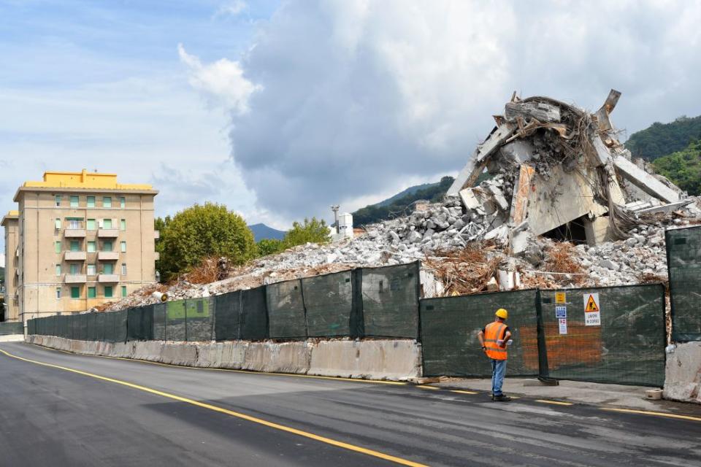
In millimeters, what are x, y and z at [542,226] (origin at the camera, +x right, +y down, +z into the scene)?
(7751, -279, 29938)

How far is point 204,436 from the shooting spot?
30.8 ft

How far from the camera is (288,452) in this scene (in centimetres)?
816

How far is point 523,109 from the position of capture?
30203 mm

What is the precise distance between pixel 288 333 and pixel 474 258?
6772 millimetres

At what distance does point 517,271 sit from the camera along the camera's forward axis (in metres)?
21.9

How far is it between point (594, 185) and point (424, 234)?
7.46 m

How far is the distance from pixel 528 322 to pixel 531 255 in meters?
11.6

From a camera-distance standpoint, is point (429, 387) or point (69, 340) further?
point (69, 340)

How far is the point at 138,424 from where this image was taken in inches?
420

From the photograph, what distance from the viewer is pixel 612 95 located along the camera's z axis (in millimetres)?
30656

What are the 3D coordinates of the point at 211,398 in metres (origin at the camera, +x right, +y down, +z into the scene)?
(-2.55, 3.03, 13.62)

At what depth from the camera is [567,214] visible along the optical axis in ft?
100

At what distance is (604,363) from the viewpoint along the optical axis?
486 inches

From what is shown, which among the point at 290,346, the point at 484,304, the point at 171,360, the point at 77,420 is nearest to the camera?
the point at 77,420

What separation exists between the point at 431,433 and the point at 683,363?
449cm

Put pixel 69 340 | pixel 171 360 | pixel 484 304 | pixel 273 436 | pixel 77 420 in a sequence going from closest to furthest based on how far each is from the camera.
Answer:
pixel 273 436
pixel 77 420
pixel 484 304
pixel 171 360
pixel 69 340

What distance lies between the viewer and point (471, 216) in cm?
2936

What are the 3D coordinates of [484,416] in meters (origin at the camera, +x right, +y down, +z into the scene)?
(1.88, 2.56, 10.41)

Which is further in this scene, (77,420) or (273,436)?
(77,420)

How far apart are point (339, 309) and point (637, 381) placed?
8166 mm

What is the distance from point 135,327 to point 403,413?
2617 centimetres

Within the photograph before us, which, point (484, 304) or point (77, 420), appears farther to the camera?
point (484, 304)
